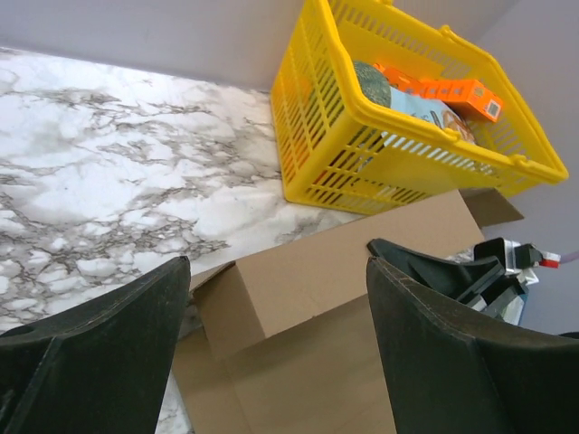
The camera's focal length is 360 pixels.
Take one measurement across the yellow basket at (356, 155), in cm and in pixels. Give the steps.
Real size ≈ 46.9 cm
Opposite edges: (273, 115), (511, 84)
Apparent size = √((511 - 273)² + (115 - 84)²) = 240 px
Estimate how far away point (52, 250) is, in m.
0.39
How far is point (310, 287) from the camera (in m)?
0.26
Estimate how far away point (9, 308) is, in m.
0.34
